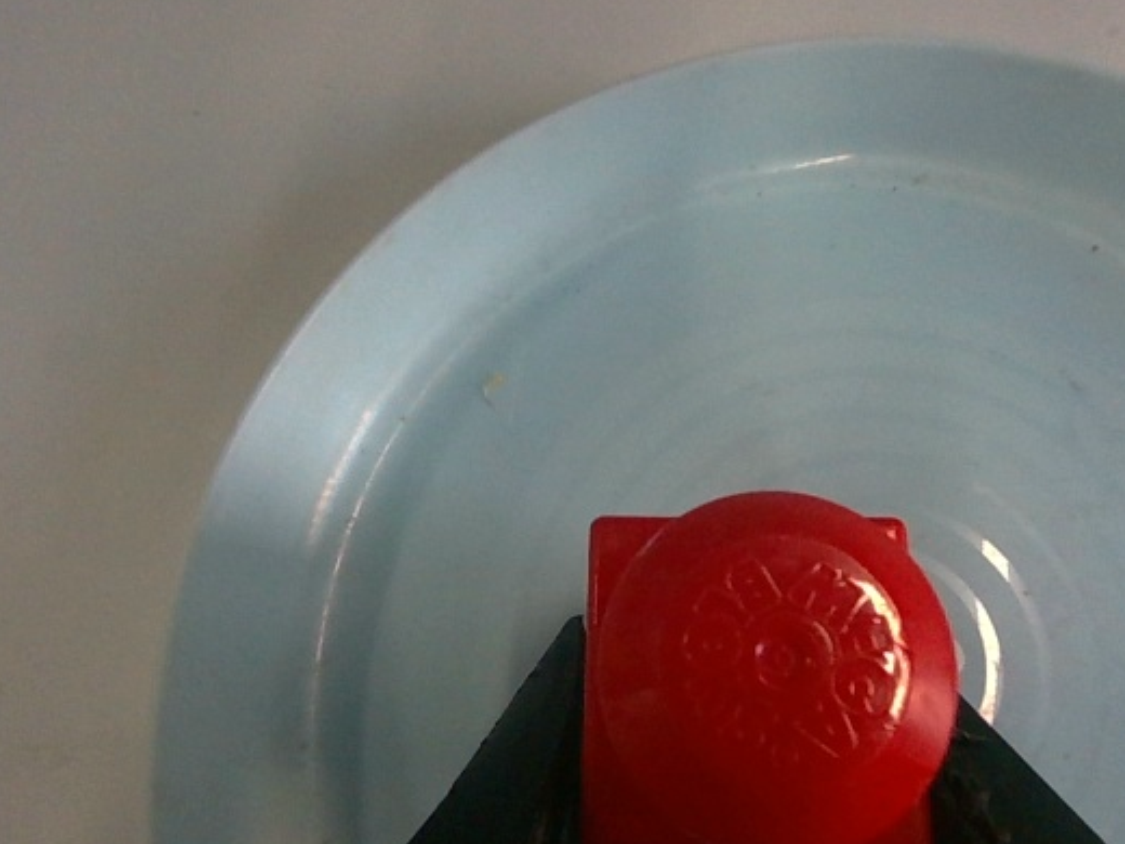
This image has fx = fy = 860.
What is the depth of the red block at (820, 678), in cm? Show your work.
Actual size ≈ 3.1 cm
Endpoints: (587, 673), (956, 682)
Size in pixels = √((956 − 587)² + (682 − 673)²) = 369 px
Distance = focal length × actual size ÷ size in pixels = 860 × 3.1 ÷ 369 = 7.2 cm
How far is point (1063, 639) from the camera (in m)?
0.120
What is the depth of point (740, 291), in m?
0.140
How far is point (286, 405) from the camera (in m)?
0.120
